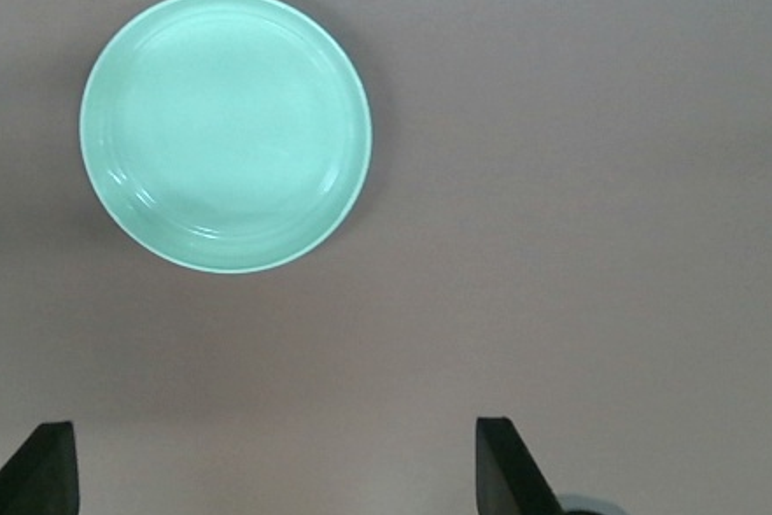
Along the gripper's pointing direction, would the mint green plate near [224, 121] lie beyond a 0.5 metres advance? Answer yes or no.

no

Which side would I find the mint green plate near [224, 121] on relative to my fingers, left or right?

left

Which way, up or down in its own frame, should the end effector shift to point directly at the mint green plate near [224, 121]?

up

